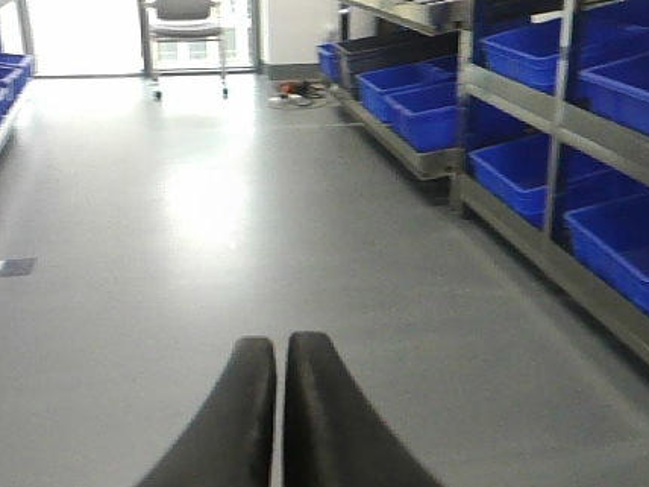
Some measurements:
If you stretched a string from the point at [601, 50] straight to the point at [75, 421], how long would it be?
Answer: 1.60 metres.
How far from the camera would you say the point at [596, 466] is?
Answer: 1.54 metres.
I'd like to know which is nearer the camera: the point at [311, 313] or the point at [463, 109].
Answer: The point at [311, 313].
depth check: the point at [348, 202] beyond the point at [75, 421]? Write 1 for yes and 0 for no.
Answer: 1
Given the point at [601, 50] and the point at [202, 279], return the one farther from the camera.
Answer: The point at [202, 279].
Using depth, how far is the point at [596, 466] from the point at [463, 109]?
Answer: 1.50 metres.
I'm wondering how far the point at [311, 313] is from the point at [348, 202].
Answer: 0.92 metres.
